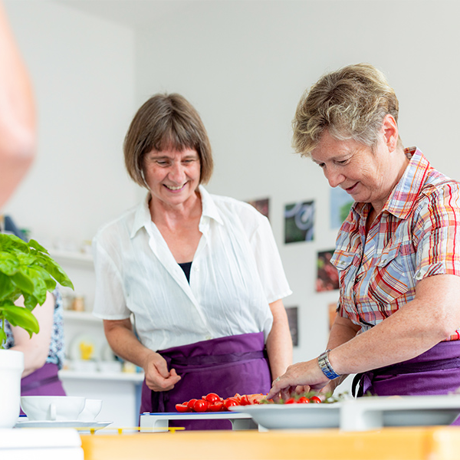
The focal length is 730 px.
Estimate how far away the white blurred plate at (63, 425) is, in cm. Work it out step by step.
Opposite edges: (15, 424), (109, 424)
True span ≈ 16.0 cm
Span in pixels = 109 - 15 = 94 px
Depth = focal length * true span / span in pixels = 730 * 16.0 / 94 = 124.3 cm
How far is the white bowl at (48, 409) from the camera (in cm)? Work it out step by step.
Opposite edges: (21, 407), (84, 407)
True span ≈ 11.2 cm
Span in pixels = 84 - 21 = 63 px
Depth = focal length * true span / span in pixels = 730 * 11.2 / 63 = 129.8 cm
